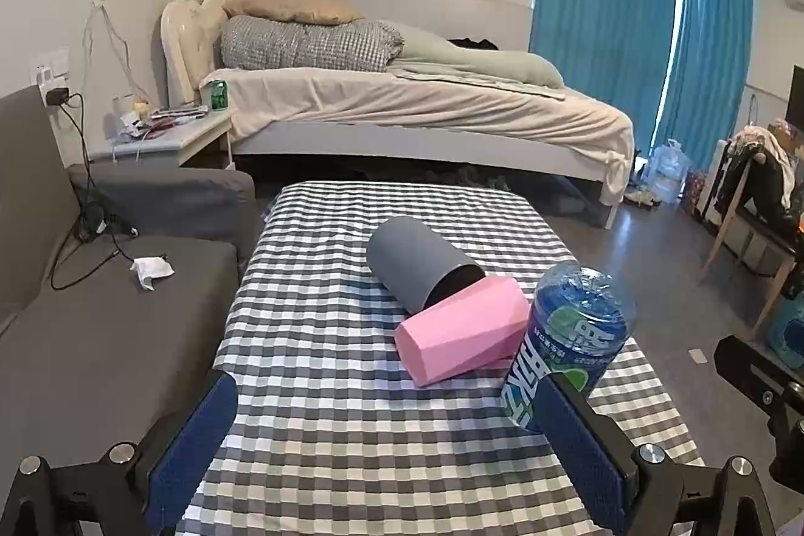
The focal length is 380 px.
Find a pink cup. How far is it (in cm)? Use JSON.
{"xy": [475, 329], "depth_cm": 26.0}
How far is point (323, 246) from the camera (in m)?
0.427
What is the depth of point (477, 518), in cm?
18.9
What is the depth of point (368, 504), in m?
0.196
